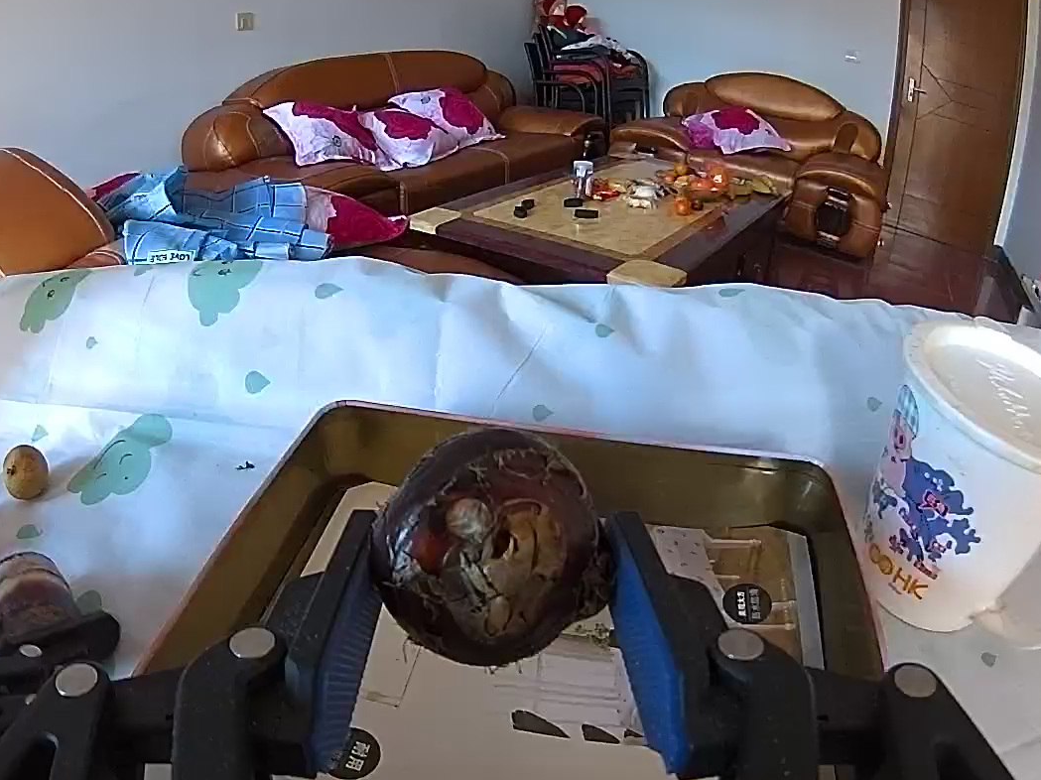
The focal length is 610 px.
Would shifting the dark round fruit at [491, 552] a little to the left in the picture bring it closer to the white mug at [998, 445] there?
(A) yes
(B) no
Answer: (B) no
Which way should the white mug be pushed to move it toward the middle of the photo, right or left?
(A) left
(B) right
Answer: (A) left
